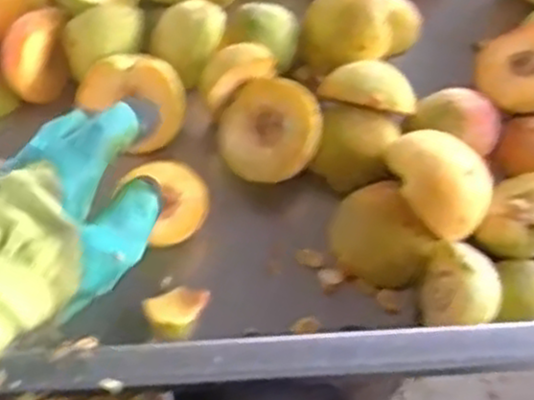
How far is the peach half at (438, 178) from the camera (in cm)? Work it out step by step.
Edge pixels: (402, 134), (473, 233)
Physical size ~ 7.2 cm
Size in pixels = sqrt((473 - 402)**2 + (233 - 134)**2) = 122 px
Focal length ~ 770 px
Depth = focal length * physical size / size in pixels = 770 * 7.2 / 122 = 45.4 cm
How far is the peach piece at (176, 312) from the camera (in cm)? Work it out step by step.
Edge pixels: (141, 304), (208, 304)
Physical size ~ 4.0 cm
Size in pixels = 208 - 141 = 67 px
Depth = focal length * physical size / size in pixels = 770 * 4.0 / 67 = 46.0 cm
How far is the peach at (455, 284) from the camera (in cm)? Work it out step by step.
Edge pixels: (419, 289), (502, 288)
Physical size ~ 4.7 cm
Size in pixels = sqrt((502 - 419)**2 + (289 - 288)**2) = 83 px
Depth = focal length * physical size / size in pixels = 770 * 4.7 / 83 = 43.6 cm
